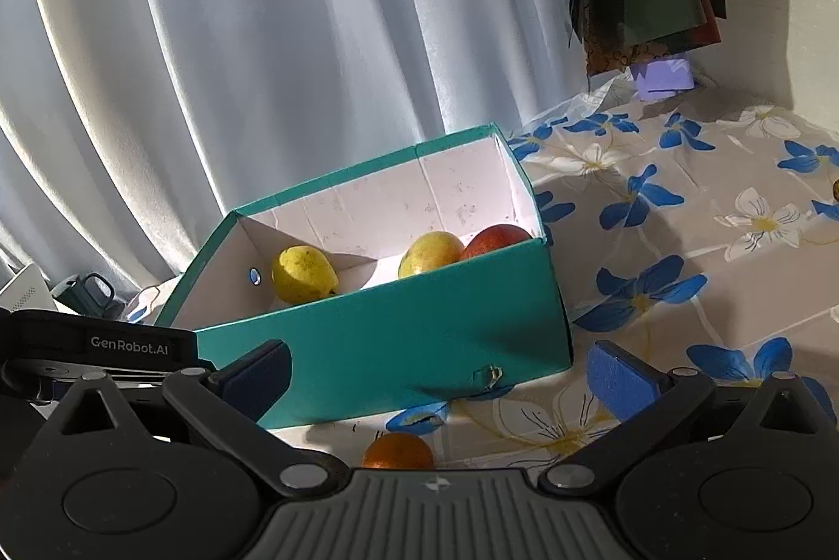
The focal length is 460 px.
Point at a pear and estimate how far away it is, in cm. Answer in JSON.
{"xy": [304, 277], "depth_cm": 42.1}
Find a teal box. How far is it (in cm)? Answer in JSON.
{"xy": [463, 329], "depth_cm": 26.3}
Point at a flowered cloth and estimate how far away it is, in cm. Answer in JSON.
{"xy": [703, 241], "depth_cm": 33.9}
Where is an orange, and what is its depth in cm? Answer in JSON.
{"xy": [395, 450], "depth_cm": 23.3}
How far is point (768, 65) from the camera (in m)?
0.461
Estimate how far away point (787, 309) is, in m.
0.249
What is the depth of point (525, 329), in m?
0.265
